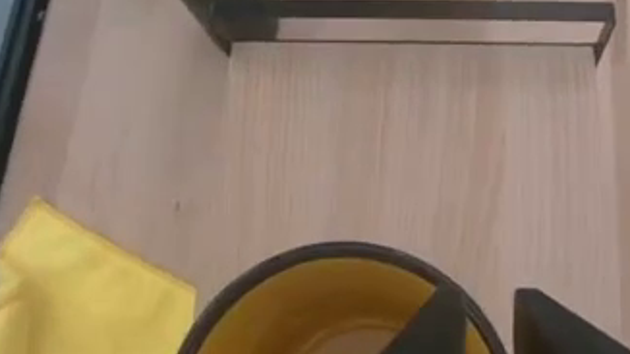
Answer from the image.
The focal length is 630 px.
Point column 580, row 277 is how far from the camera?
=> I'd estimate 27.6 centimeters.
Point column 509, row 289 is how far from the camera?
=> I'd estimate 28.1 centimeters.
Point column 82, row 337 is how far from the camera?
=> I'd estimate 46.4 centimeters.
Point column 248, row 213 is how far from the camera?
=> I'd estimate 32.1 centimeters.
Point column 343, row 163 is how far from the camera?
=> I'd estimate 32.1 centimeters.
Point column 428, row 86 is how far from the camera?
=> I'd estimate 32.7 centimeters.
